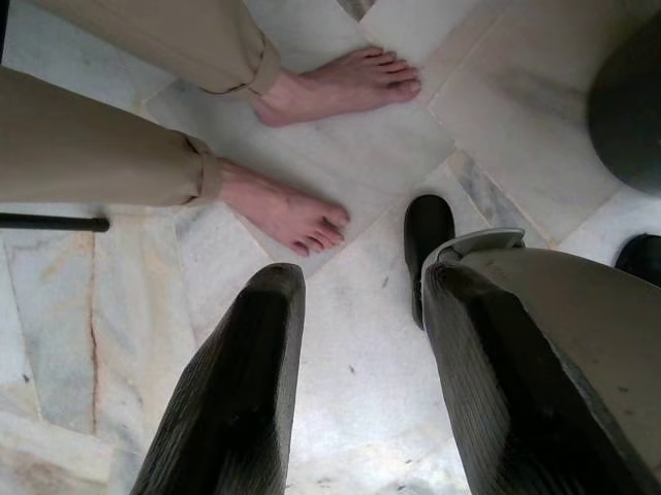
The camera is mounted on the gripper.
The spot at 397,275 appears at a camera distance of 63.8 cm.
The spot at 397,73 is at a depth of 59.9 cm.
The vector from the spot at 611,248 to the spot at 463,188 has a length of 22.7 cm.
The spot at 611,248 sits 59.5 cm from the camera.
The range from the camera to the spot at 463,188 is 61.7 cm.
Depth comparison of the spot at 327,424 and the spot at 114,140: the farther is the spot at 327,424.
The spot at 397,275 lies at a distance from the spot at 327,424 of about 26.8 cm.
